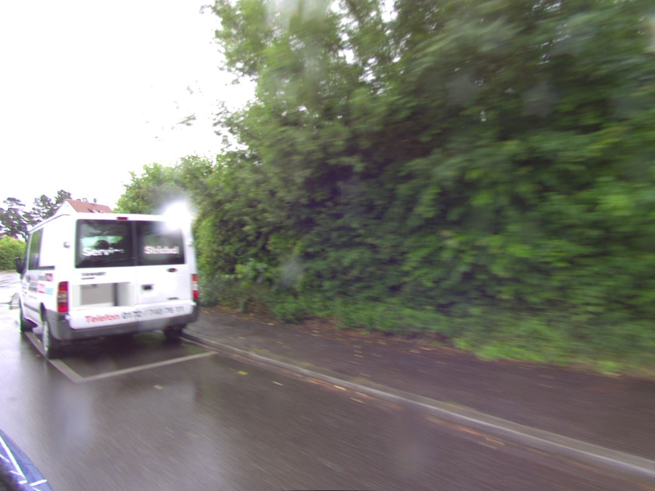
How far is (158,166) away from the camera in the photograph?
1324 centimetres

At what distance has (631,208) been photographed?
425cm

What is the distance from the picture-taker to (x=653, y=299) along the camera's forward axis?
14.4 ft

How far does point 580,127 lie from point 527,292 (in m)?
2.05

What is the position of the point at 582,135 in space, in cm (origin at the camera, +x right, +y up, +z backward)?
(274, 114, -437)

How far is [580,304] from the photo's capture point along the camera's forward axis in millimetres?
4783

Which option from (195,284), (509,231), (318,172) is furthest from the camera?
(318,172)

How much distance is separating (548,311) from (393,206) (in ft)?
8.47

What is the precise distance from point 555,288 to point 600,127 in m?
2.13

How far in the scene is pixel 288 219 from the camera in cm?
779

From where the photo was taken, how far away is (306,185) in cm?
724

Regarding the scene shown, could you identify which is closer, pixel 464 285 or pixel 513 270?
pixel 513 270

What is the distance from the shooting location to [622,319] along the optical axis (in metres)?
4.52

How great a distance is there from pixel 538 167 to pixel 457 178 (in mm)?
927

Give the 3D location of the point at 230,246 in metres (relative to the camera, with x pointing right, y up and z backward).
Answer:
(-2.14, -0.01, -9.05)

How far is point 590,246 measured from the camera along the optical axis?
4.57 m

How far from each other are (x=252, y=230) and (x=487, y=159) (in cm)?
456

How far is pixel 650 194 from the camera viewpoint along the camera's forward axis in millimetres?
3975

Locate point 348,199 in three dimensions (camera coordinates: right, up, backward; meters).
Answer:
(0.36, 0.76, -6.96)

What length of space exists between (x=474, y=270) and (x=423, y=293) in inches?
37.0

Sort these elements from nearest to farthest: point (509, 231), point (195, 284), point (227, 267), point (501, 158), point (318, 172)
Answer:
point (501, 158), point (509, 231), point (195, 284), point (318, 172), point (227, 267)

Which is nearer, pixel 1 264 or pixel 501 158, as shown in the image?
pixel 501 158

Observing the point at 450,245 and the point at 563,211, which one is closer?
the point at 563,211
